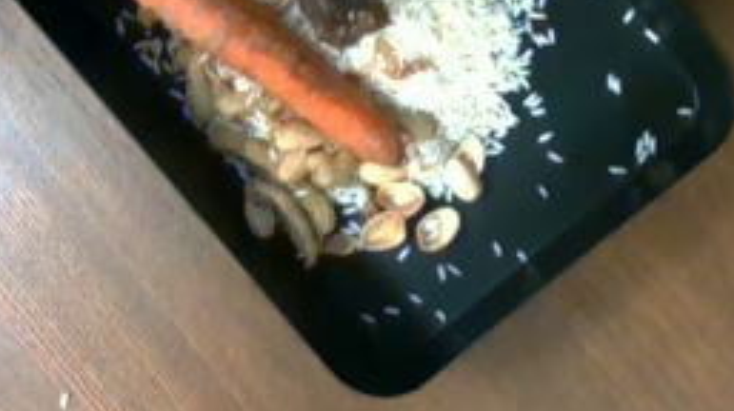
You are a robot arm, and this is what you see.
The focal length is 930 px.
Distance, the point at (541,55) to the point at (624,321) in cm? No need to be exact. Digits only.
Answer:
11
how far between the point at (429,323) and the point at (21,341)
[cm] No need to be exact. Digits only.
Answer:
18
Could you estimate how far the point at (21,341) is from the camera in cm? No need to be exact. Digits only.
Answer:
43
Which is closer: the point at (1,409), the point at (624,321)?
Answer:
point at (624,321)
Please report the distance between the lens and the point at (541,55). [cm] No need to be exact. Digits only.
Answer:
37
